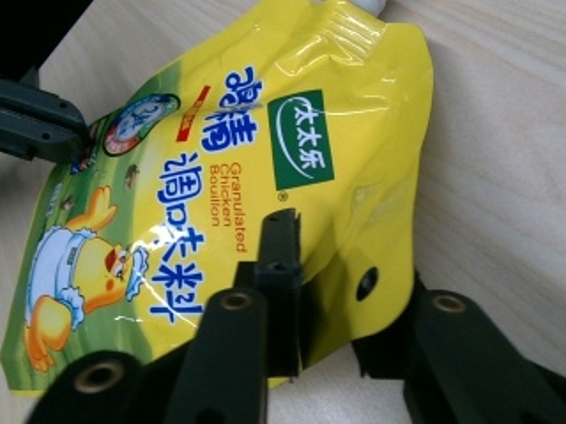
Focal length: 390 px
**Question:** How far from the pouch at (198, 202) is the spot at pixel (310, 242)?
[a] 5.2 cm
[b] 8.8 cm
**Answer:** [a] 5.2 cm

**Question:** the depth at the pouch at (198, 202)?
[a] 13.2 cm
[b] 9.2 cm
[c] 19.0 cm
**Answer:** [a] 13.2 cm

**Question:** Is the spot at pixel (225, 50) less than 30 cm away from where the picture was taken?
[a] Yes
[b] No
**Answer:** [a] Yes

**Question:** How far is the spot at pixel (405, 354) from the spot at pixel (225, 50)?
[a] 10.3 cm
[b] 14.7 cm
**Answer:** [b] 14.7 cm

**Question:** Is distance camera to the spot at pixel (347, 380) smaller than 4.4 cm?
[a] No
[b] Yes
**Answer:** [a] No

